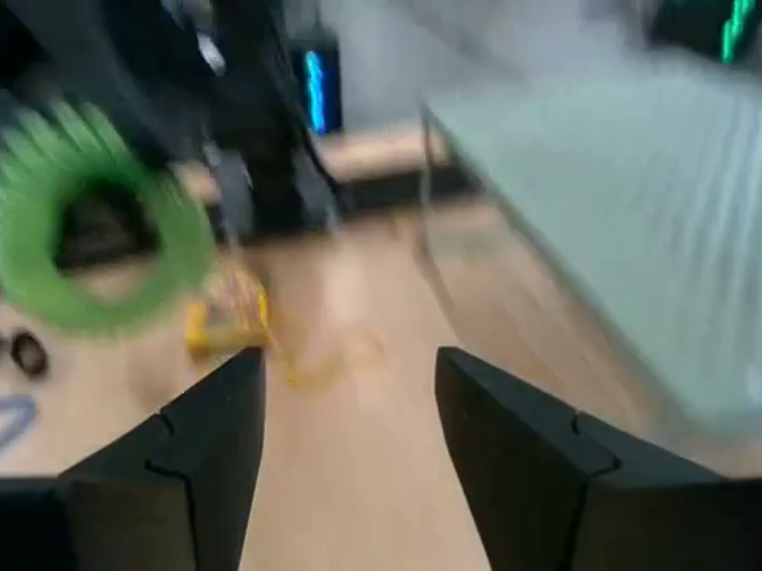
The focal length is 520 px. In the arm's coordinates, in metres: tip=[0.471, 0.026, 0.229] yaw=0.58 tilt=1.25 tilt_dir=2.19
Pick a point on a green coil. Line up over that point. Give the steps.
Green coil: pixel (62, 153)
Going straight down, the gripper lands: below the picture
Offset right in the picture ≈ -0.046 m
Offset up in the picture ≈ 0.008 m
Picture right, in the arm's axes = (cos(yaw), sin(yaw)) = (cos(0.58), sin(0.58)) = (0.836, 0.548)
Picture up, in the arm's axes = (-sin(yaw), cos(yaw)) = (-0.548, 0.836)
Move = offset right · picture right + offset up · picture up = -0.046 · (0.836, 0.548) + 0.008 · (-0.548, 0.836) = (-0.043, -0.019) m
Goal = tip + move = (0.471, 0.026) + (-0.043, -0.019) = (0.428, 0.007) m
Length of the move = √((-0.043)² + (-0.019)²) = 0.047 m
Lined up before moving (within 0.02 m)? 0.047 ≥ 0.02, so no
